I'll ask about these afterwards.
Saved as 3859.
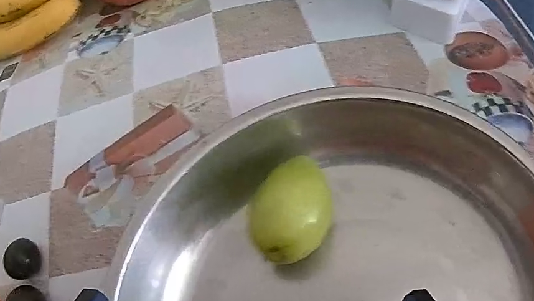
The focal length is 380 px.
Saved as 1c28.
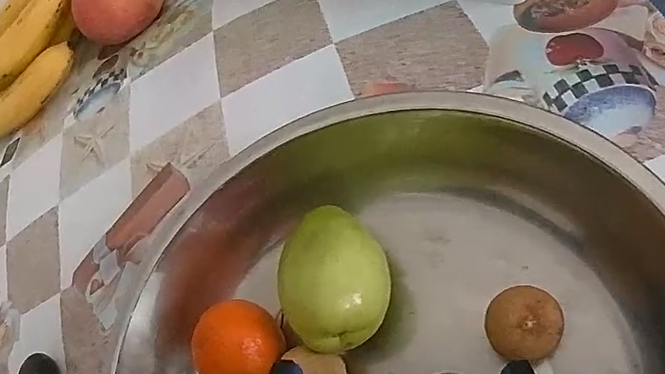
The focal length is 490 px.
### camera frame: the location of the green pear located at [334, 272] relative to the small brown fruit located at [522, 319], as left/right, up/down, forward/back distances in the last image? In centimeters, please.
left by 5.7 cm, then up by 1.4 cm, then forward by 1.0 cm

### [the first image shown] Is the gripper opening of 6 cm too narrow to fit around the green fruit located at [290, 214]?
no

